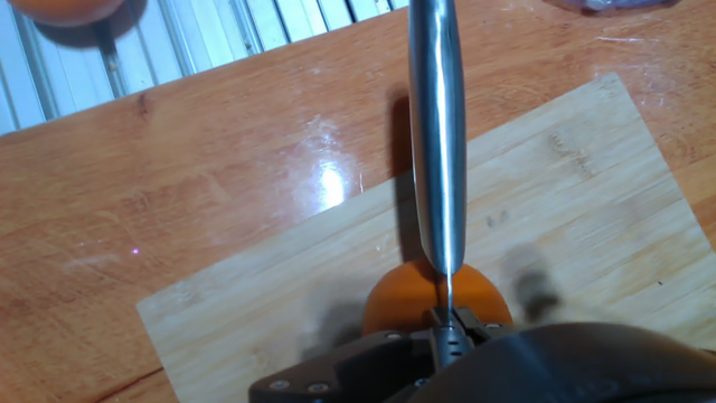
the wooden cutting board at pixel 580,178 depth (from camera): 32 cm
